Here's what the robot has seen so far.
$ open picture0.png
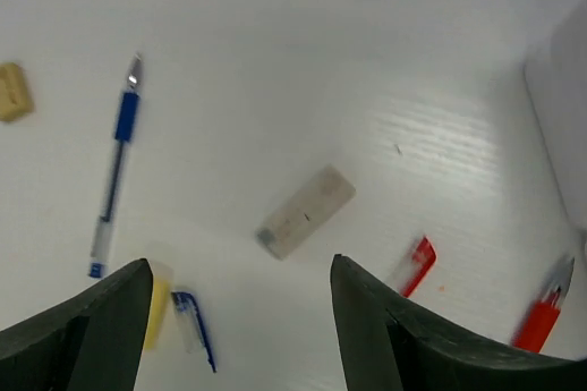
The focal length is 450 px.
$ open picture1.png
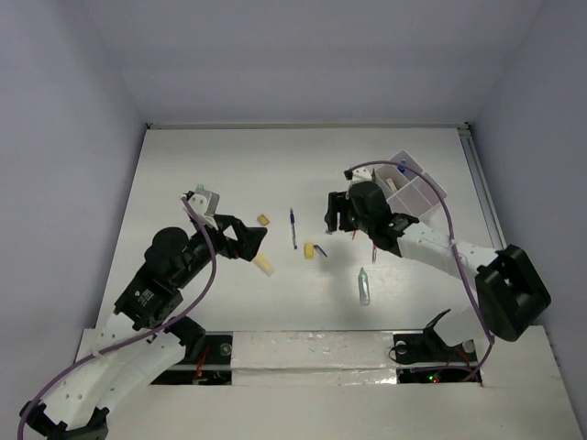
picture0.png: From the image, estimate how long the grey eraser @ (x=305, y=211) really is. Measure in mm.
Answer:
The estimate for the length of the grey eraser @ (x=305, y=211) is 59 mm.
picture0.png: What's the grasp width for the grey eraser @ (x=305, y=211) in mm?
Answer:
Side to side, the width of the grey eraser @ (x=305, y=211) is about 23 mm.
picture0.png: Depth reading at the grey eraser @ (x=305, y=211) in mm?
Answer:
From where the picture was taken, the grey eraser @ (x=305, y=211) is about 236 mm away.
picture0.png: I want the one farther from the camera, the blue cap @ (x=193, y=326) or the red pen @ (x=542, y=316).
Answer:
Of the blue cap @ (x=193, y=326) and the red pen @ (x=542, y=316), the one with the larger depth is the blue cap.
